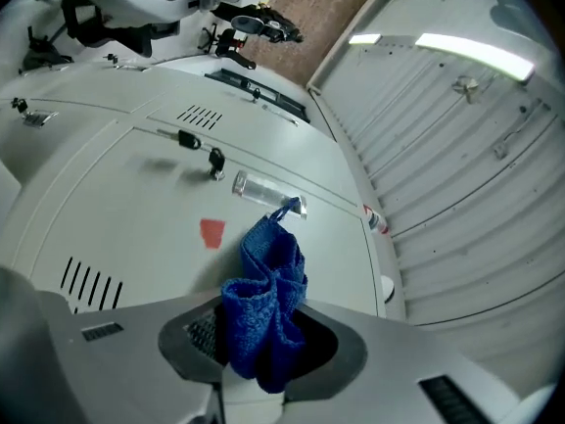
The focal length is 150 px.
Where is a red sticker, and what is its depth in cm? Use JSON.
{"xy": [212, 232], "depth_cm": 13.5}
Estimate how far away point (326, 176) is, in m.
0.285
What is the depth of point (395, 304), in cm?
77.9
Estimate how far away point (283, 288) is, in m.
0.088
